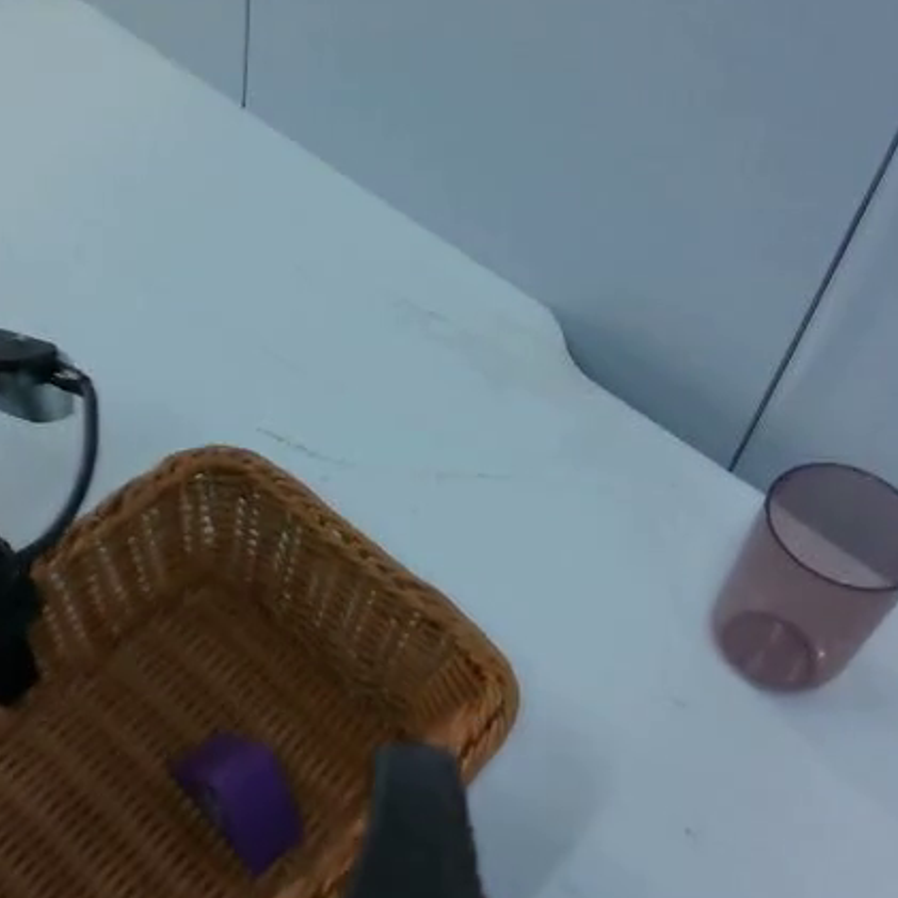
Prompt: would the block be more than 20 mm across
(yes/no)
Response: yes

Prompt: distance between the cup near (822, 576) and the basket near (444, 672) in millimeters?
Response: approximately 164 mm

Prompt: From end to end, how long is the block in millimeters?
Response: approximately 58 mm

